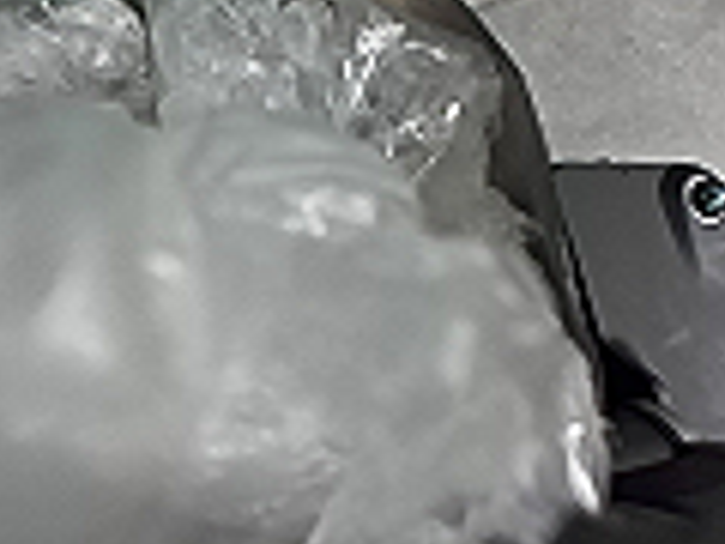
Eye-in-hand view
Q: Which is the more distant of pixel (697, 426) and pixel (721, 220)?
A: The more distant is pixel (721, 220).
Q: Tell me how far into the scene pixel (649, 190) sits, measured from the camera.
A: The camera is 57.2 cm from pixel (649, 190).
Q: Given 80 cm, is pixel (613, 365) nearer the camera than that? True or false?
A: true
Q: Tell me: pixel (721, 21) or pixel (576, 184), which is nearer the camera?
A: Pixel (576, 184) is closer.
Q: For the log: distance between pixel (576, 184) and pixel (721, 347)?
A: About 22.2 cm, straight-line.
